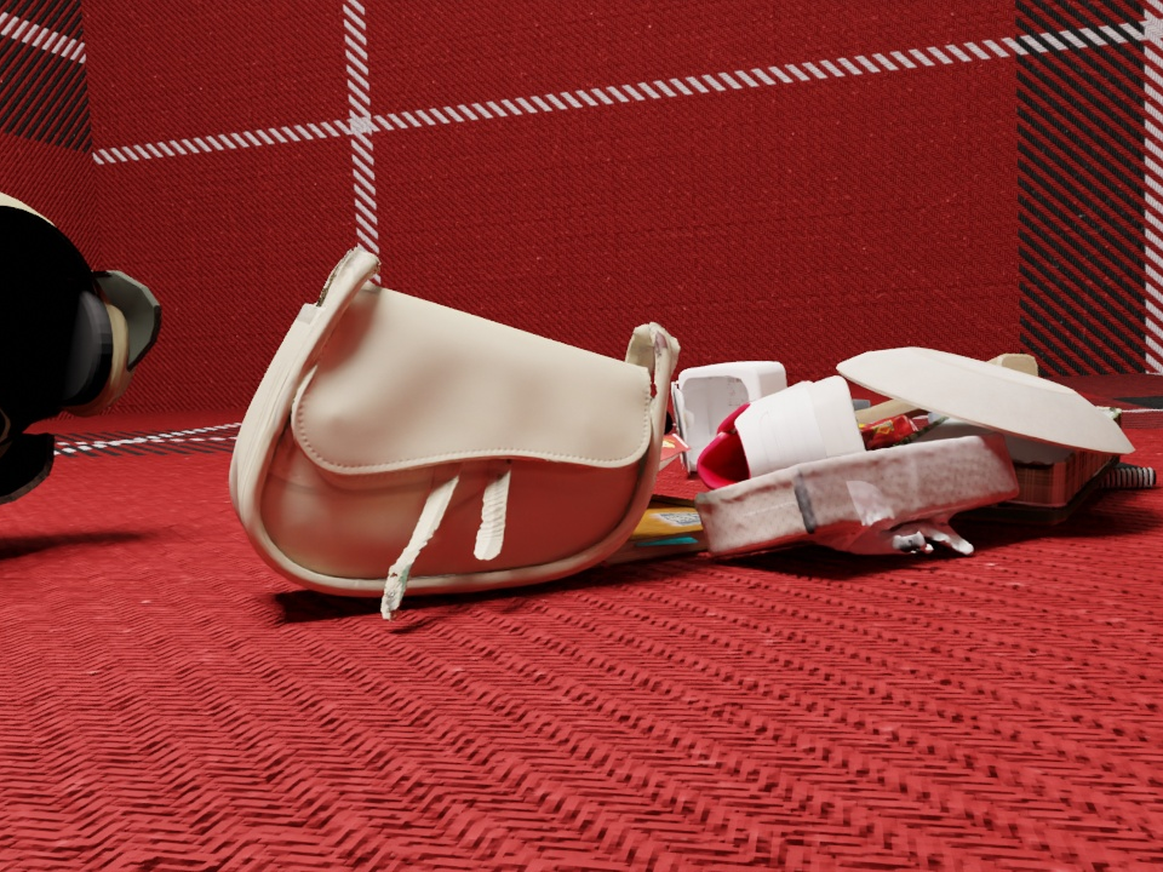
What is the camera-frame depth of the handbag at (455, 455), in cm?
59.2
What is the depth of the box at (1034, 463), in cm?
80.7
